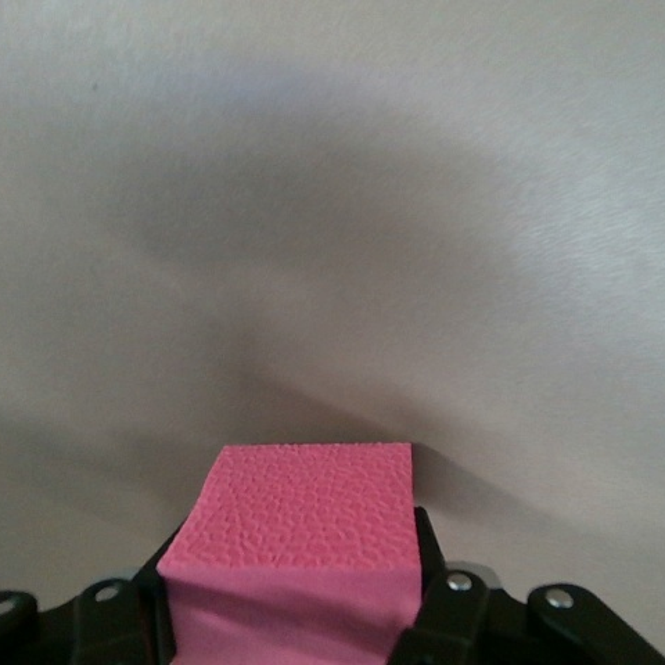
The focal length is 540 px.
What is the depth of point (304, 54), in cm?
15.2
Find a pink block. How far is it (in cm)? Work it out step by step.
Pixel: (291, 564)
Opposite edges: (165, 554), (417, 554)
Size in the image = 417 - 165 = 252 px
Actual size ~ 5.9 cm
Depth = focal length * actual size / size in the image = 540 * 5.9 / 252 = 12.6 cm
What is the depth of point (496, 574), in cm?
18.3
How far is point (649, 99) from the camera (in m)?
0.140
